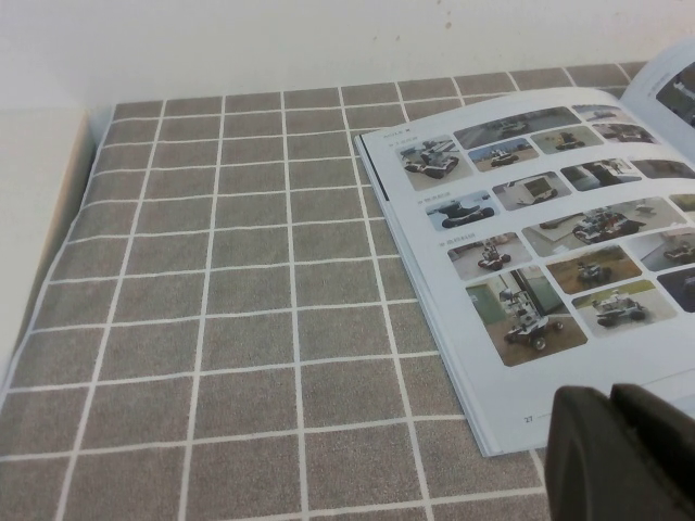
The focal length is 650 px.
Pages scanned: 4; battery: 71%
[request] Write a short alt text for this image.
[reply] Open booklet with photos of wheeled robots on a grey gridded surface.
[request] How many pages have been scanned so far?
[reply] 4 pages
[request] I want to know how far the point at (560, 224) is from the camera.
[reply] Around 0.393 m
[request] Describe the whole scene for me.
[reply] An open book or magazine with many small photos of wheeled robots lies on a grey-brown surface marked with a grid of white lines. A pale wall runs along the back, and there is a light-coloured edge on the left. Part of a dark gripper shows in the bottom right corner.
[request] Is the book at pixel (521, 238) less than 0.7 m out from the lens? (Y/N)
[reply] Y
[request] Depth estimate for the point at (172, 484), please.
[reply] Around 0.293 m
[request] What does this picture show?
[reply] It shows an open, illustrated publication lying on a grey surface with a white grid pattern, with part of a dark gripper in view.
